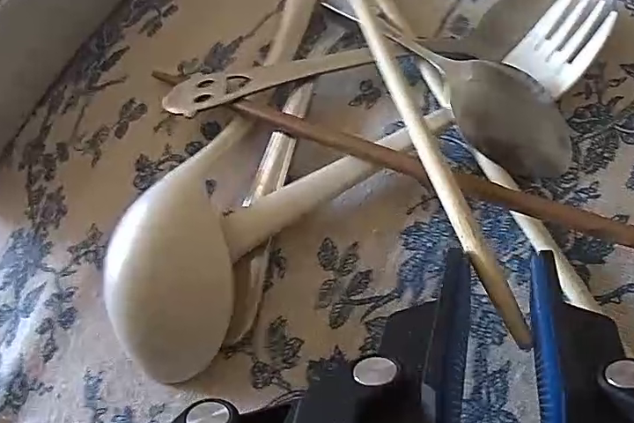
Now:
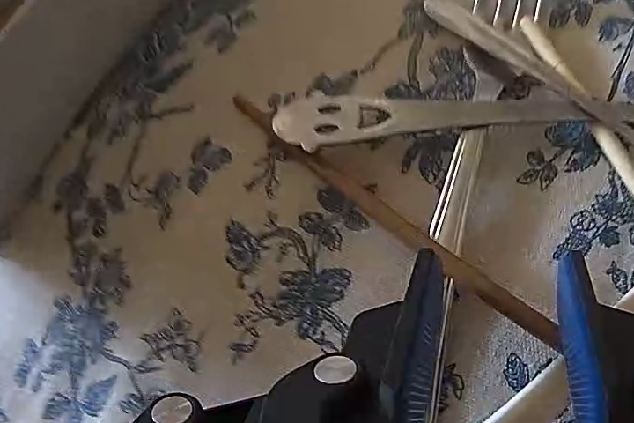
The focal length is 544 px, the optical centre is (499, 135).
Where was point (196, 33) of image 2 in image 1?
[134, 25]
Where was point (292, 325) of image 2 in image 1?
hidden
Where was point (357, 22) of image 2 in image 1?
[249, 2]
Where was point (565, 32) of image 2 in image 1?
out of view
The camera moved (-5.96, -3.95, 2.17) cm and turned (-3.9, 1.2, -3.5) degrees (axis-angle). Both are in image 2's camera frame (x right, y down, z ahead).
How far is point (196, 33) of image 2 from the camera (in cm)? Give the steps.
Match in image 1: (134, 25)
Lens distortion: too large to triangulate
Estimated depth: about 19.1 cm
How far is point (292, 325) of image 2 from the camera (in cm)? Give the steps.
Match in image 1: hidden, so can't triangulate
Estimated depth: about 13.7 cm
